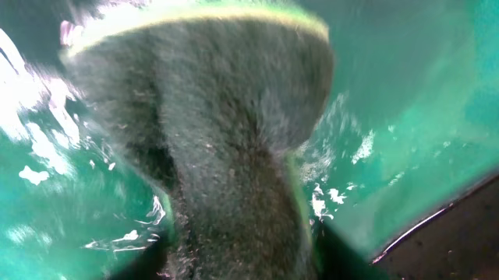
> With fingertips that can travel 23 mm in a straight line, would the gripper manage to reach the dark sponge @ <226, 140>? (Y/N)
N.
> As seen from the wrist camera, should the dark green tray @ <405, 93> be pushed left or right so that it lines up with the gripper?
Left.
